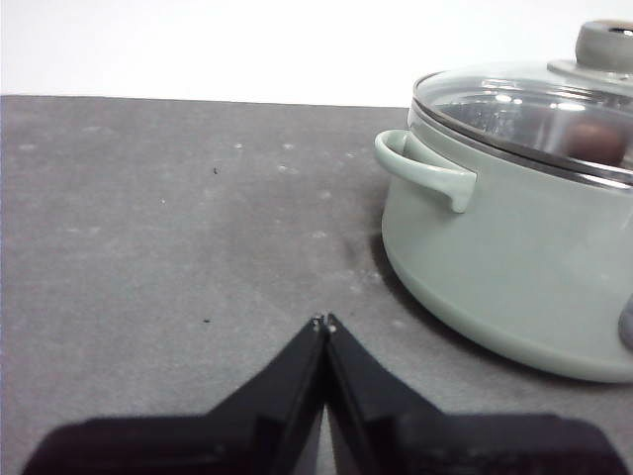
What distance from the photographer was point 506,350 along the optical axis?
27.0 cm

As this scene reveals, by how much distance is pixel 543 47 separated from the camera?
799 millimetres

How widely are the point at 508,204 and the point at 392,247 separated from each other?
10.8 centimetres

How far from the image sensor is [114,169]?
486 millimetres

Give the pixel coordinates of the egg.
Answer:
[597, 142]

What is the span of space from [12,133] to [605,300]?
634 millimetres

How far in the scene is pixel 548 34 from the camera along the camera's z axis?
0.787m

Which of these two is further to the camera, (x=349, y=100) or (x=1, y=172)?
(x=349, y=100)

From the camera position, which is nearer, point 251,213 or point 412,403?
point 412,403

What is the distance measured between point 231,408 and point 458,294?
216 millimetres

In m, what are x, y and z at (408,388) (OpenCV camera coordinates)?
(0.016, 0.029, 0.086)

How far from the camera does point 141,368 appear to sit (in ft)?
0.864

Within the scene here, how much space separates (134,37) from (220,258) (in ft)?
1.604

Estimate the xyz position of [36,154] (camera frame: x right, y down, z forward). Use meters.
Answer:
(-0.319, -0.092, 0.500)

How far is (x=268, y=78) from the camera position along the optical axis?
0.751m

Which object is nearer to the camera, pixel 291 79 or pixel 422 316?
pixel 422 316

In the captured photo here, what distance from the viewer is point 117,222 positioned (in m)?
0.394

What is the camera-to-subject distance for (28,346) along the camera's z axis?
10.58 inches
